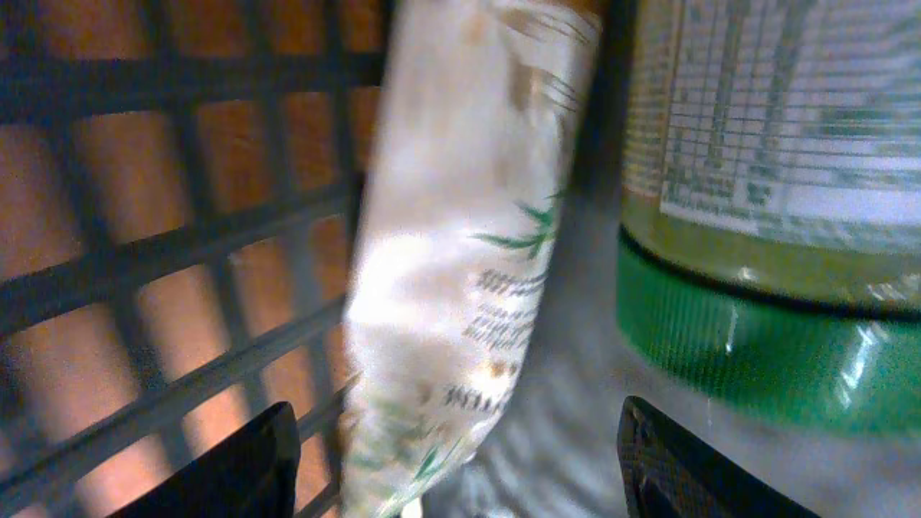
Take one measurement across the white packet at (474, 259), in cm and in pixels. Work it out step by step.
Actual size ≈ 5.7 cm
Edges: (357, 240), (546, 271)
Apparent size = sqrt((546 - 357)^2 + (271 - 240)^2) = 192 px
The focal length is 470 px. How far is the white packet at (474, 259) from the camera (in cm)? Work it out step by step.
Depth = focal length * actual size / apparent size = 470 * 5.7 / 192 = 14.0 cm
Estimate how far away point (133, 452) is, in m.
0.110
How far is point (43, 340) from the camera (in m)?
0.091
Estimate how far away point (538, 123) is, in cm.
11.0
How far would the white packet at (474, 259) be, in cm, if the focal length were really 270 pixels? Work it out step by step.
Depth = focal length * actual size / apparent size = 270 * 5.7 / 192 = 8.0 cm
